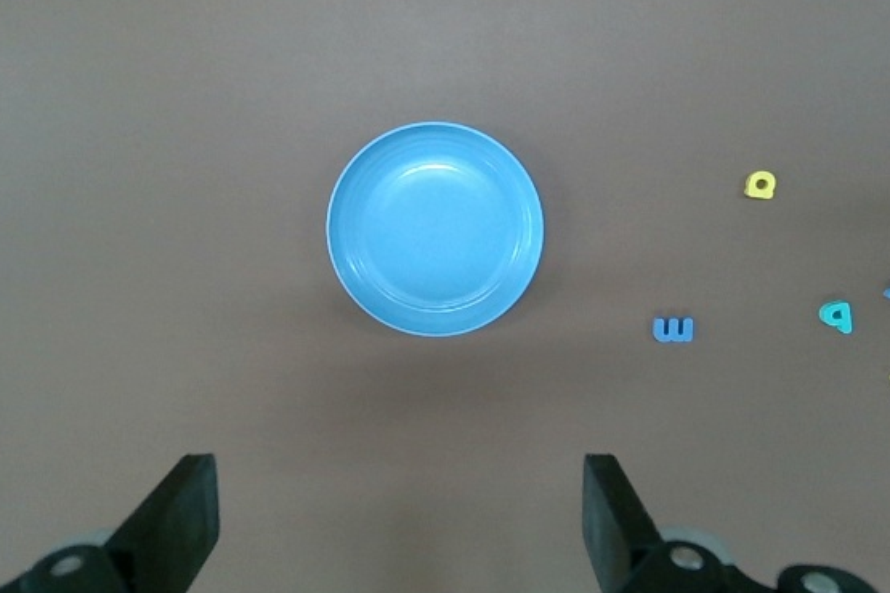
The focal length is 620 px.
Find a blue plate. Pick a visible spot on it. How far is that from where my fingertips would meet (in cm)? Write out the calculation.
Where the fingertips would meet: at (402, 467), depth ≈ 16.4 cm
Blue plate: at (435, 229), depth ≈ 58.5 cm
Forward = object depth - fingertip depth = 58.5 - 16.4 = 42.1 cm
Right of the fingertips ≈ 0.5 cm
Down from the fingertips ≈ -6.5 cm
Distance = √(forward² + right² + down²) = √(42.1² + 0.5² + (-6.5)²) = 42.6 cm
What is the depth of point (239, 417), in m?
0.621
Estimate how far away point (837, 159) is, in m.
0.575
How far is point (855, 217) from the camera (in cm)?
58.3
